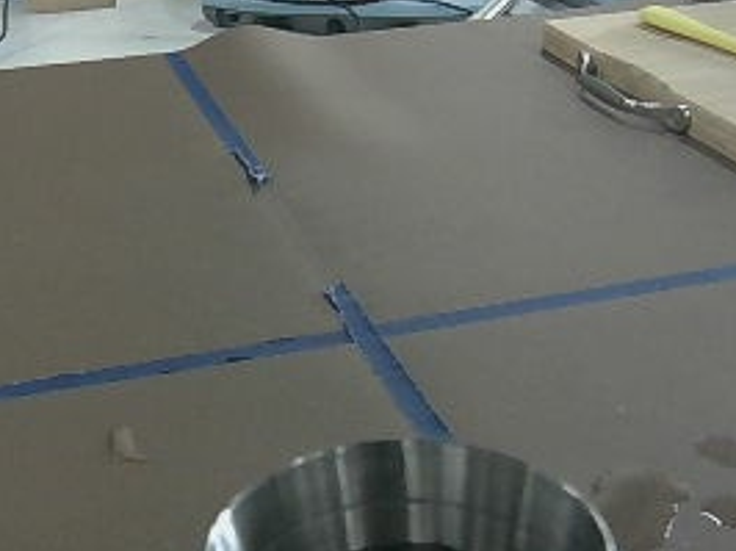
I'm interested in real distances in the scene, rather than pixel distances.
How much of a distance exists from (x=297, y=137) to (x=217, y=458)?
292mm

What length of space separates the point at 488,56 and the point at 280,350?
15.00 inches

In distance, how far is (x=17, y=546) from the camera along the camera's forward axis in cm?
34.2

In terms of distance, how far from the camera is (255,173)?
1.965 ft

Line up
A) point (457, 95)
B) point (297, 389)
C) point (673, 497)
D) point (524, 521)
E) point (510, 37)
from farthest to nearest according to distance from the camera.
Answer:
1. point (510, 37)
2. point (457, 95)
3. point (297, 389)
4. point (673, 497)
5. point (524, 521)

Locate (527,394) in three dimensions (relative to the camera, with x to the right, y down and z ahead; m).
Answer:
(0.051, 0.038, 0.410)

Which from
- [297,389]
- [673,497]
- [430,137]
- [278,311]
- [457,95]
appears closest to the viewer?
[673,497]

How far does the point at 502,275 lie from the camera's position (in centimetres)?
49.3

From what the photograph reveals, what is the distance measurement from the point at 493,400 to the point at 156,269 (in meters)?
0.161

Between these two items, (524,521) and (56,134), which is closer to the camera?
(524,521)

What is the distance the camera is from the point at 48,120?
2.223 feet

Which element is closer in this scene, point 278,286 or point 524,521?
point 524,521

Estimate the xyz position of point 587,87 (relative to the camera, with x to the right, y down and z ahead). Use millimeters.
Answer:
(117, -100, 687)

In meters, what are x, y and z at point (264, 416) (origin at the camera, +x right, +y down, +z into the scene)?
(-0.032, 0.044, 0.401)

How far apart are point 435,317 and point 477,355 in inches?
1.32

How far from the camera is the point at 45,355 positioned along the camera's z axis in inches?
17.33

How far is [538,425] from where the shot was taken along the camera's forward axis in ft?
1.293

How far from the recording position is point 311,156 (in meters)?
0.618

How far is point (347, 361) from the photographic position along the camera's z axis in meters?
0.434

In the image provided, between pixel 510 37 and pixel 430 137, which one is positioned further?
pixel 510 37

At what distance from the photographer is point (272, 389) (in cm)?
41.7

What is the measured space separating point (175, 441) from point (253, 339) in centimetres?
7.0

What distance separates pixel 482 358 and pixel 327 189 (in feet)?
0.563
